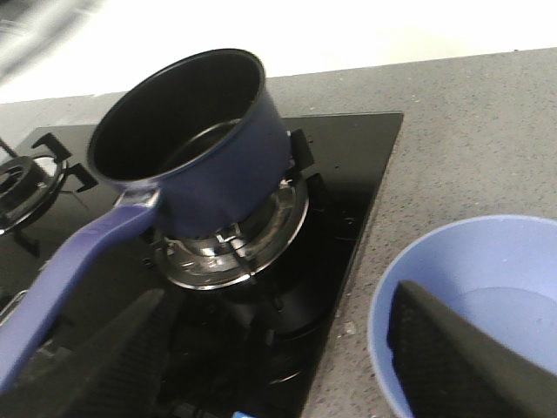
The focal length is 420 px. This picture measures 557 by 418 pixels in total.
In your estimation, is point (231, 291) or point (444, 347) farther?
point (231, 291)

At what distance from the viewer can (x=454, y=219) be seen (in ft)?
1.199

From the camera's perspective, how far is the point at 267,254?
0.400 m

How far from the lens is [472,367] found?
73 millimetres

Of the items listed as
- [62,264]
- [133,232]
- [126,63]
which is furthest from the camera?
[126,63]

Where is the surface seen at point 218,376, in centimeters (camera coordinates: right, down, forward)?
(-5.1, 14.2, 34.5)

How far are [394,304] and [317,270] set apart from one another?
27.0 centimetres

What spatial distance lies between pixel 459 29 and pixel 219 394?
1.480 ft

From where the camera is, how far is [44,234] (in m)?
0.586

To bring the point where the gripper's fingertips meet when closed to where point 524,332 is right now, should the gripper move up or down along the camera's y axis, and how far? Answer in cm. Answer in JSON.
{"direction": "down", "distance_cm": 5.0}

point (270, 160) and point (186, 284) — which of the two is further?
point (186, 284)

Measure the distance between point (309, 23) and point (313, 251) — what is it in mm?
316

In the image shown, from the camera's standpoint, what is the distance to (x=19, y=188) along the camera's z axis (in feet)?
2.086

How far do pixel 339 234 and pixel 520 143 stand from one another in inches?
7.28

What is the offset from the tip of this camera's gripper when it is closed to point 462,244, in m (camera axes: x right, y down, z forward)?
(0.119, -0.002, 0.167)

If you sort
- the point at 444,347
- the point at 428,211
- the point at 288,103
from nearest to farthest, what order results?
1. the point at 444,347
2. the point at 428,211
3. the point at 288,103

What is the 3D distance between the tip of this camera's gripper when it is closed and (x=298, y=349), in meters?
0.234

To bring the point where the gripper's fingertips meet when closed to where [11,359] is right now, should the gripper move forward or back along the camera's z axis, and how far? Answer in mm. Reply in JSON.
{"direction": "forward", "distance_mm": 109}

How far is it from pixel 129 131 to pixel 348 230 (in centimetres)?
22.9

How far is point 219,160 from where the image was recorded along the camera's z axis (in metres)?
0.313

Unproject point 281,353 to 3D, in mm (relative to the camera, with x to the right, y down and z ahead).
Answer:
(0, 121, 338)

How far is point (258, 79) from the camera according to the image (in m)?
0.359

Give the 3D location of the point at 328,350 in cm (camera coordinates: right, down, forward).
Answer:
(3.6, 11.6, 32.9)

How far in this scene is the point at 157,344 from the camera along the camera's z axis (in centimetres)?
10.1

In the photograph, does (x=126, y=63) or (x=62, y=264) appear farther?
(x=126, y=63)

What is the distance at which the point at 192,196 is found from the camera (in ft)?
1.069

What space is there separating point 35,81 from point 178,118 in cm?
62.9
